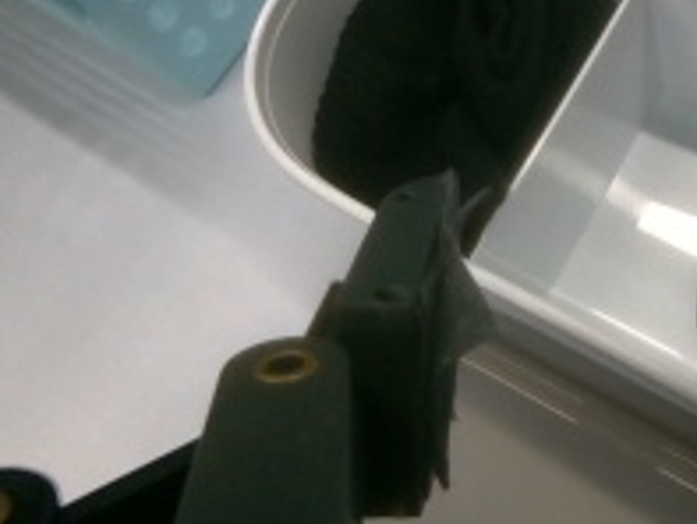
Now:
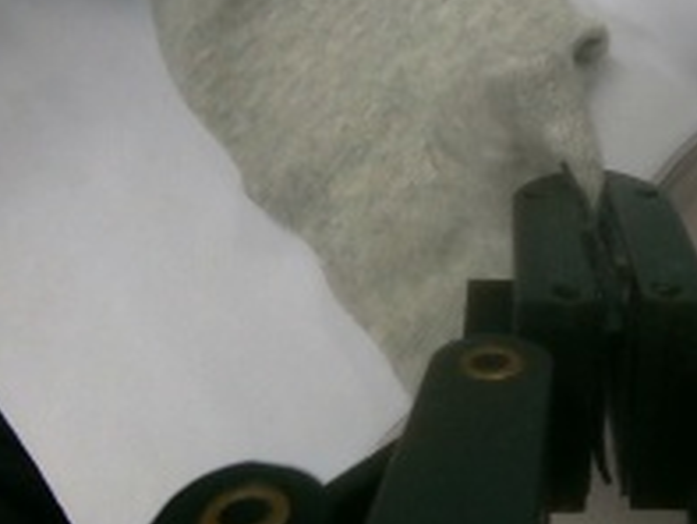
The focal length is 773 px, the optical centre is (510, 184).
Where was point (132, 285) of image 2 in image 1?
out of view
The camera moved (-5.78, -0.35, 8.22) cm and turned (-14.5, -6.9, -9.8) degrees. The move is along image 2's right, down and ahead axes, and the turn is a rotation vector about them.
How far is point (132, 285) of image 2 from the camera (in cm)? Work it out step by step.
Match in image 1: out of view, so can't triangulate
Depth ≈ 17.2 cm
